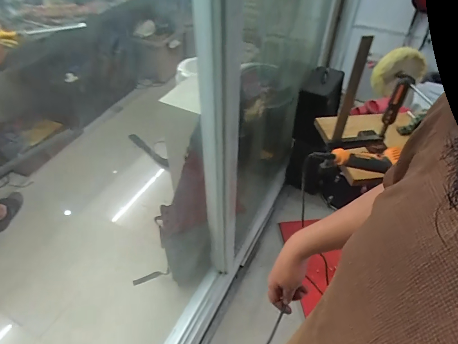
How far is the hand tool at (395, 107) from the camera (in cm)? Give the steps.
Edge pixels: (406, 74), (383, 137)
Physical span across the line of sight: about 17.2 cm
Span in the image = sqrt((406 - 383)^2 + (137 - 74)^2) = 67 px
Focal length: about 310 px
Depth = focal length * physical span / span in the image = 310 * 17.2 / 67 = 79.6 cm
